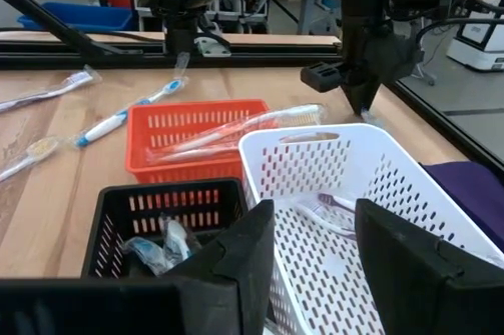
<question>What's the distance between the gripper's fingertips and the white bin at pixel (x=362, y=191)?
[A] 112.9 centimeters
[B] 25.1 centimeters
[C] 239.6 centimeters
[D] 53.2 centimeters</question>
<answer>B</answer>
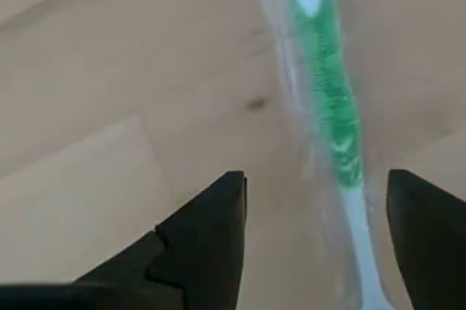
<question>What's the distance between the gripper's fingertips and the green-handled toothbrush at pixel (x=326, y=88)?
[A] 6.9 centimeters
[B] 2.1 centimeters
[C] 3.1 centimeters
[D] 4.6 centimeters</question>
<answer>C</answer>
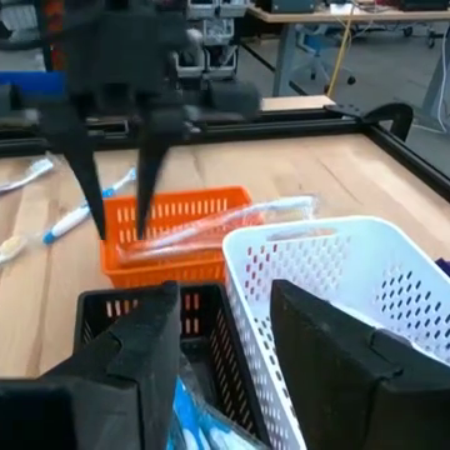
<question>What's the distance between the gripper's fingertips and the wrapped toothbrush at pixel (x=213, y=225)?
[A] 48.9 centimeters
[B] 25.8 centimeters
[C] 176.0 centimeters
[D] 92.8 centimeters</question>
<answer>B</answer>
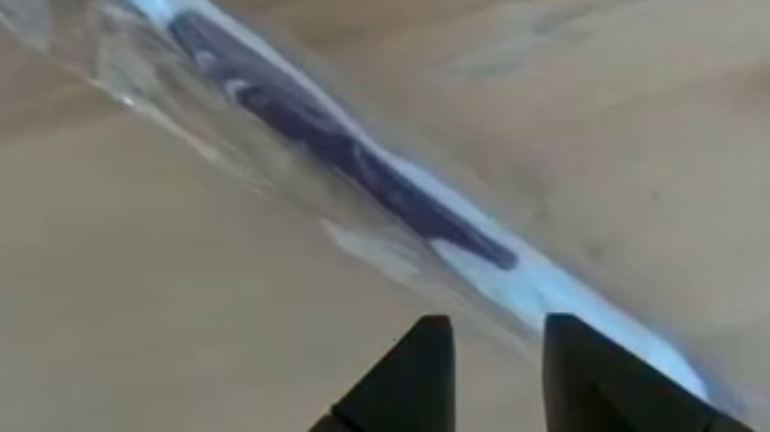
<question>What's the distance between the gripper's fingertips and the wrapped blue toothbrush at pixel (x=277, y=127)?
[A] 9.2 centimeters
[B] 4.7 centimeters
[C] 34.9 centimeters
[D] 17.9 centimeters</question>
<answer>B</answer>
